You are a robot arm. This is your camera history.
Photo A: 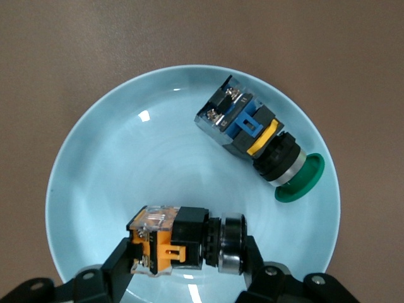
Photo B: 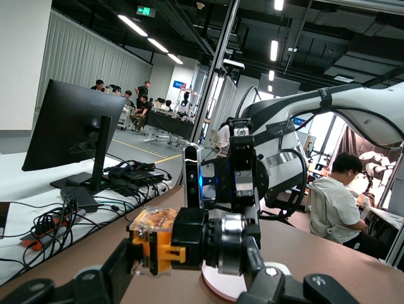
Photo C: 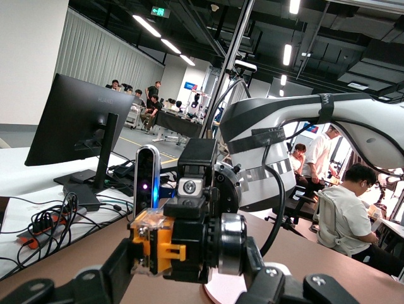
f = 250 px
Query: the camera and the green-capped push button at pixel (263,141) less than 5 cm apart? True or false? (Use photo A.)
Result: false
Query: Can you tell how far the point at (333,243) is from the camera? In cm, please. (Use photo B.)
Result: 128.8
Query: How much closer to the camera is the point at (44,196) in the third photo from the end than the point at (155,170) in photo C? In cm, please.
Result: 5.7
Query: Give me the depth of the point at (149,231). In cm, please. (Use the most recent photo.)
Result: 14.4
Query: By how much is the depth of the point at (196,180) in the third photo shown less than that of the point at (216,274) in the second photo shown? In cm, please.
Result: 54.5
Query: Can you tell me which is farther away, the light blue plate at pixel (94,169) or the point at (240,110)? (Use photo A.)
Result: light blue plate at pixel (94,169)
